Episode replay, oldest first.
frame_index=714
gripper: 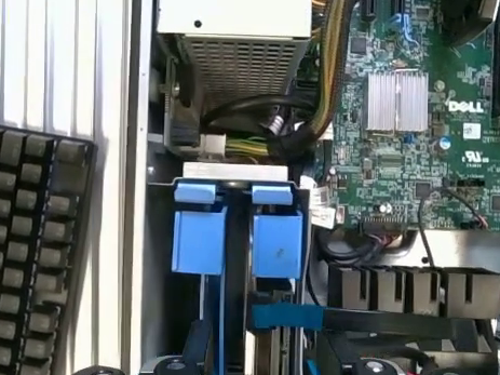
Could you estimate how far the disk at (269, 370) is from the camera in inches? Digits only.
7.3

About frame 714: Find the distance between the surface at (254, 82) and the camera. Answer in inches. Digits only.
9.5

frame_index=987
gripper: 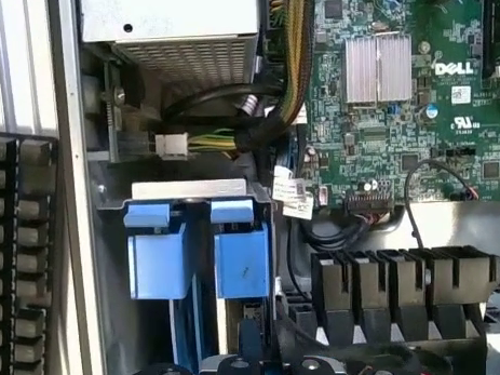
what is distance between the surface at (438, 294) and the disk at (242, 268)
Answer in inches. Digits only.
5.1

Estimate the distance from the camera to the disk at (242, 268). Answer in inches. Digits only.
6.7

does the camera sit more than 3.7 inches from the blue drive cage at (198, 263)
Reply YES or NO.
YES

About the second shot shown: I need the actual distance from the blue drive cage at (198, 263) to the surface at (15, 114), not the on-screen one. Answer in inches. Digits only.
8.4

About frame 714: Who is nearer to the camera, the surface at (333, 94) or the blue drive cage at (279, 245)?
blue drive cage at (279, 245)

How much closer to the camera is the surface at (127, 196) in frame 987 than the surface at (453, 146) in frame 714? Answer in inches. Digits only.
5.8

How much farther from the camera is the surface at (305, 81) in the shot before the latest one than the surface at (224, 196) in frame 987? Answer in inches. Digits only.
5.9

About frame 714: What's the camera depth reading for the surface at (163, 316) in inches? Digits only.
8.8

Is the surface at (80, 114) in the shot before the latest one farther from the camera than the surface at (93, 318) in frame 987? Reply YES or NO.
YES

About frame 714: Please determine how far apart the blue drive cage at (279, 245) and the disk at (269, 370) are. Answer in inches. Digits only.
2.2

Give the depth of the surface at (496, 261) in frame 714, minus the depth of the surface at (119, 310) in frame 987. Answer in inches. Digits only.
5.8

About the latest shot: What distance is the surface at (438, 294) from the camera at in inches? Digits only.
9.3

